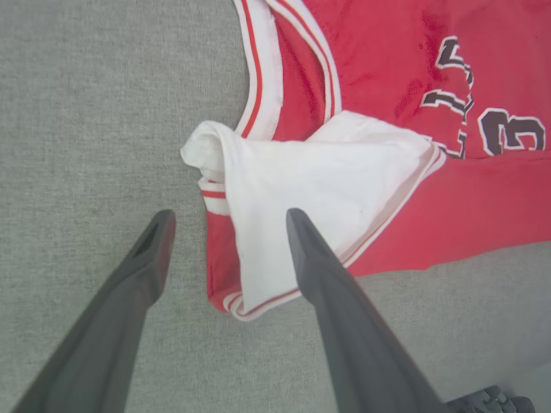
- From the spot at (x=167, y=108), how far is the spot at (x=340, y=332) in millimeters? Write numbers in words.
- one hundred forty-six millimetres
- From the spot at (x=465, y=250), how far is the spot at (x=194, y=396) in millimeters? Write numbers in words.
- two hundred thirteen millimetres
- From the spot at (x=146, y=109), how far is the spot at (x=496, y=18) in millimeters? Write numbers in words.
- three hundred twenty-one millimetres
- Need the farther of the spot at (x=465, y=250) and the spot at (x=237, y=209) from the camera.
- the spot at (x=465, y=250)
